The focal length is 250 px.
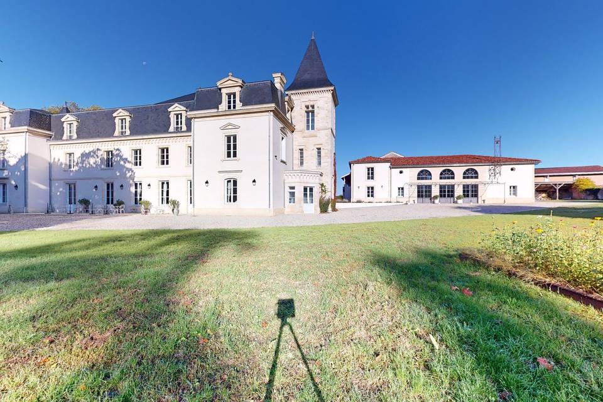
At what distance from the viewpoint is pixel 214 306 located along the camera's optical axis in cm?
283

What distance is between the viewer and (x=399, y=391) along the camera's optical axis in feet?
5.41

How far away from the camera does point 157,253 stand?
5297mm

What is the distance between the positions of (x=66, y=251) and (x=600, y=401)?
26.3ft

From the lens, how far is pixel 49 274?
383 cm

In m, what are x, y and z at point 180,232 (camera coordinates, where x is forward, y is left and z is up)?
(8.38, 4.13, -1.08)

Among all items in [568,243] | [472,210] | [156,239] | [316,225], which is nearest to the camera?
[568,243]

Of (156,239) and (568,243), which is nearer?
(568,243)

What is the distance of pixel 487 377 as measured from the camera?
173 centimetres

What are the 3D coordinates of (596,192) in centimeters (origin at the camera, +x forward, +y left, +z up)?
(3612, -4342, 125)

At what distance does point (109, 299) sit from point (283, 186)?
15.5 metres

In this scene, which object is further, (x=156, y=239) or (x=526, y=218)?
(x=526, y=218)

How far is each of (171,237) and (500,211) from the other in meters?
19.3

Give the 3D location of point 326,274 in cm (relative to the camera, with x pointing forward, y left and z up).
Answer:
(387, -40, -115)

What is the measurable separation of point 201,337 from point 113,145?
23.3 meters

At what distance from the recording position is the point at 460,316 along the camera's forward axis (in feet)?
8.13

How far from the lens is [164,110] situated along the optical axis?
19.9 meters

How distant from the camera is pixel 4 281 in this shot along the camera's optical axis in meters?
3.56

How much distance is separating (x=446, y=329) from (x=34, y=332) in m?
3.87

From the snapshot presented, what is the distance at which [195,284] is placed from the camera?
11.4ft

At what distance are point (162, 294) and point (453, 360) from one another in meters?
3.20

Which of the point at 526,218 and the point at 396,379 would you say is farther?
the point at 526,218

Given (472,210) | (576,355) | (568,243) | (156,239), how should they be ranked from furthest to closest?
(472,210) → (156,239) → (568,243) → (576,355)
